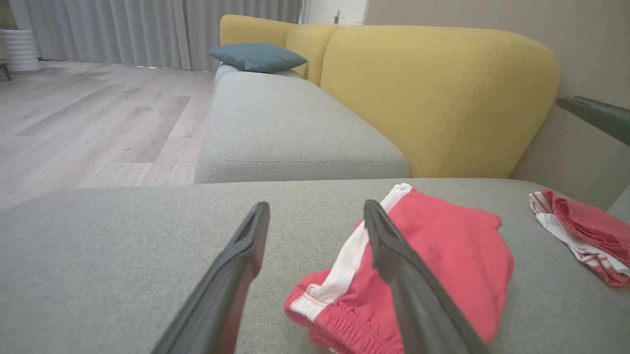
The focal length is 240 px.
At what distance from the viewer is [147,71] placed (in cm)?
274.0

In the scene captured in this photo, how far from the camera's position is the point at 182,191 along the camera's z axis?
1.156 ft

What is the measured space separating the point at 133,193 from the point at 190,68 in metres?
3.45

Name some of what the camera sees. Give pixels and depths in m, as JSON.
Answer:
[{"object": "garment", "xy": [443, 266], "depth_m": 0.234}, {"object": "yellow backrest", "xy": [432, 98], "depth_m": 0.654}]

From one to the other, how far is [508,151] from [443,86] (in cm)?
26.8

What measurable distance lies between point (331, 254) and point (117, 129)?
5.231ft

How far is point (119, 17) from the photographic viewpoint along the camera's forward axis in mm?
2623

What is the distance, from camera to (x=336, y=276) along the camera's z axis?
0.17 meters

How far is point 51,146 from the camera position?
1071 millimetres

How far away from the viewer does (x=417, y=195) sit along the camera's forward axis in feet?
1.18

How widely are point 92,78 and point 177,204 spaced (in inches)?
111.37

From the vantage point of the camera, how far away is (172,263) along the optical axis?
0.766 feet

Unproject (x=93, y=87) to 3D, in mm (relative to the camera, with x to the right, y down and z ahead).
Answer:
(-1848, -836, 1926)

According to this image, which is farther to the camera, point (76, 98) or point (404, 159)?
point (76, 98)

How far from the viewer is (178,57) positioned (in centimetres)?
299.4

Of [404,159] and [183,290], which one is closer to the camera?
[183,290]

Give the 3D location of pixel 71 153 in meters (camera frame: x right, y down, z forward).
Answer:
(-1.114, -0.158, 1.050)

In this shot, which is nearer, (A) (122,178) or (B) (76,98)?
(A) (122,178)
